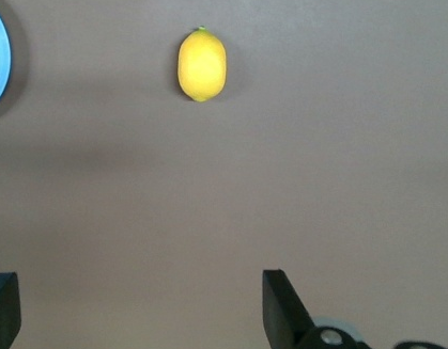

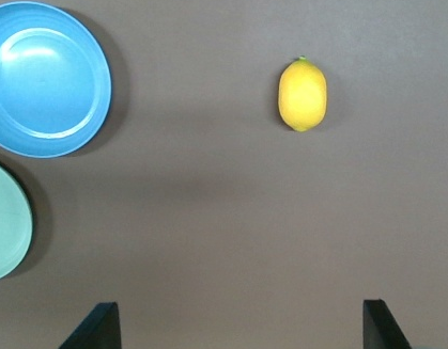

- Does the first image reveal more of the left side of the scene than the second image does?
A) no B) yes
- A
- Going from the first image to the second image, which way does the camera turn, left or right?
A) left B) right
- A
